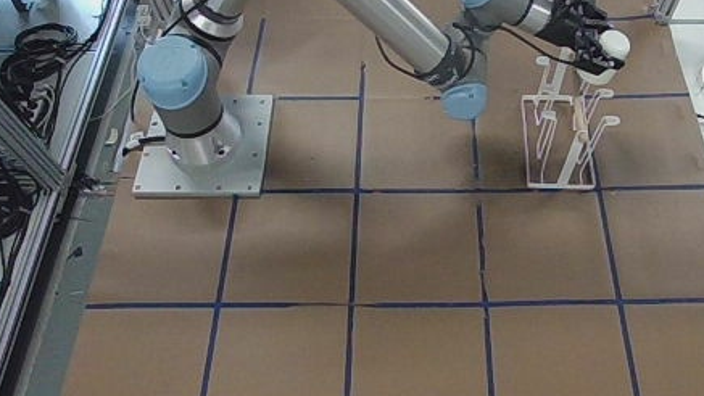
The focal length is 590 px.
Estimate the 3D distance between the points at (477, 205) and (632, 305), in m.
0.336
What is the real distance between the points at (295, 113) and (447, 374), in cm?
64.2
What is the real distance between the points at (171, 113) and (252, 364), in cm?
46.7
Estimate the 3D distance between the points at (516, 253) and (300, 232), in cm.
41.2
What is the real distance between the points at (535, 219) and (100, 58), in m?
1.907
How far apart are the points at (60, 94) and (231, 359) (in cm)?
165.4
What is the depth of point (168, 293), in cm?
107.5
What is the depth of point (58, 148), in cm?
203.5
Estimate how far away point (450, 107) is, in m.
1.000
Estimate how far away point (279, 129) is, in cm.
126.1
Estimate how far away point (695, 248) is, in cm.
111.0
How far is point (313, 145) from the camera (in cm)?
123.9
